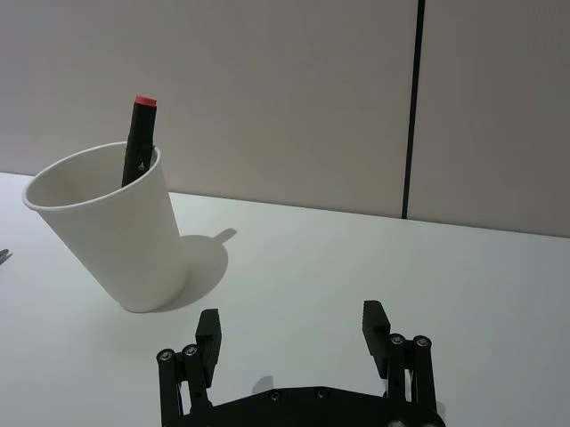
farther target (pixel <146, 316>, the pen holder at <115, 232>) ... Pixel <146, 316>
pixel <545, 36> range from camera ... 223 millimeters
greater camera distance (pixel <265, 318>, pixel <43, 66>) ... Pixel <43, 66>
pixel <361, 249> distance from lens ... 314 millimeters
